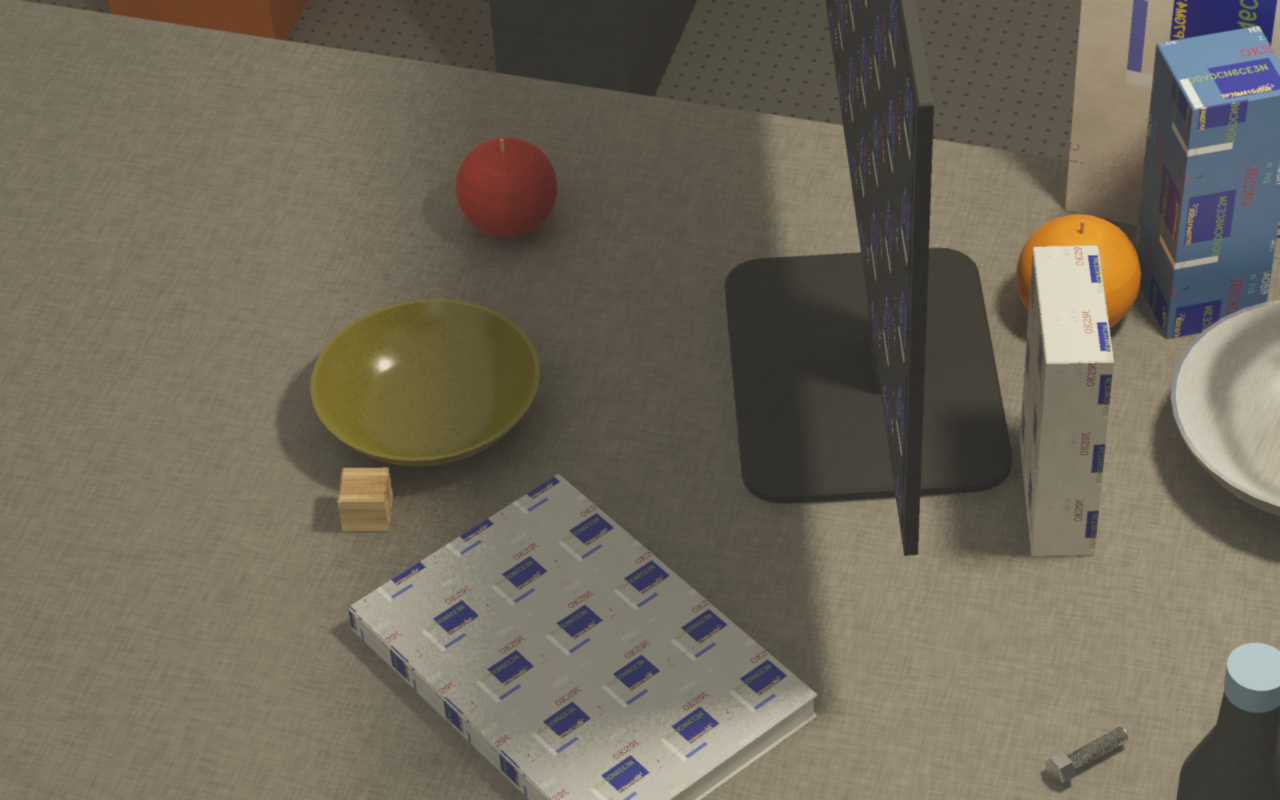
Work out how far the book at pixel (581, 658) is from the camera's viewpoint. I need it in m.
1.73
how far away is the monitor at pixel (825, 321) from the camera in this shot
I need it in m.
1.94
Could you estimate how far pixel (1230, 77) is from the camera? I need it in m.
1.81
What distance separates the box at pixel (1210, 179) from the book at pixel (581, 658)? I need it in m.
0.49
Tell me if the block at pixel (365, 499) is nearer to the camera than 1 m. Write 1 for yes and 0 for no.
0
what is distance of pixel (538, 764) to the camera
I need it in m.
1.67
How far away from the viewer does the box at pixel (1210, 179) sit? I need it in m.
1.83
